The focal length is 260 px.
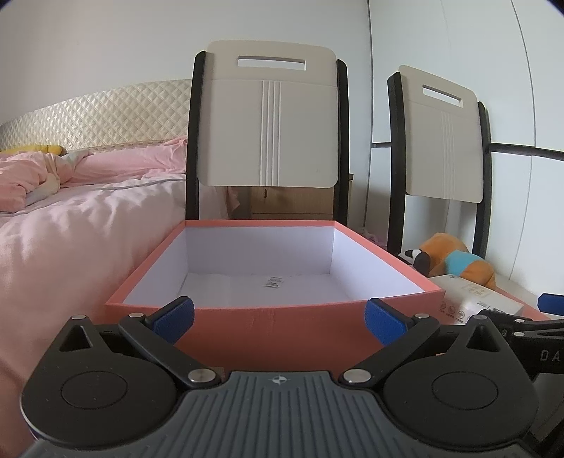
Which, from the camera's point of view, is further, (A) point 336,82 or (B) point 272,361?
(A) point 336,82

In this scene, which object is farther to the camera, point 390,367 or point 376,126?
point 376,126

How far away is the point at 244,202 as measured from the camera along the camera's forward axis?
1.15 metres

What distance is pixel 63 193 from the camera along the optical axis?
57.7 centimetres

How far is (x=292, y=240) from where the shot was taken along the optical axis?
51.3 centimetres

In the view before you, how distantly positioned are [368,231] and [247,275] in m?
1.11

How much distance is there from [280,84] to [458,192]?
50.7 cm

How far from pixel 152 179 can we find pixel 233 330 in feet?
2.06

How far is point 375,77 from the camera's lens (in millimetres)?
1242

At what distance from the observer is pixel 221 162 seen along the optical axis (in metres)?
0.50

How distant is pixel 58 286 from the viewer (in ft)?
0.51

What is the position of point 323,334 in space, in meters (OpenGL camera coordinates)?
(0.035, -0.078, -0.199)

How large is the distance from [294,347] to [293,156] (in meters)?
0.41

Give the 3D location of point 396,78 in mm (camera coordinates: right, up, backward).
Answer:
(273, 370, -492)

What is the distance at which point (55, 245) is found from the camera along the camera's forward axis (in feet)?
0.61

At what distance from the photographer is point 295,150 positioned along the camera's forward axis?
51.8 centimetres

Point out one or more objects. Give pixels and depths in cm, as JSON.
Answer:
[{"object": "bear", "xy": [458, 260], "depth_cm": 36.0}, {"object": "pack", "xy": [472, 299], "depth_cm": 23.3}, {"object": "open pink box", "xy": [268, 318], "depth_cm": 18.8}]

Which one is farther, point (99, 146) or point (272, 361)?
point (99, 146)
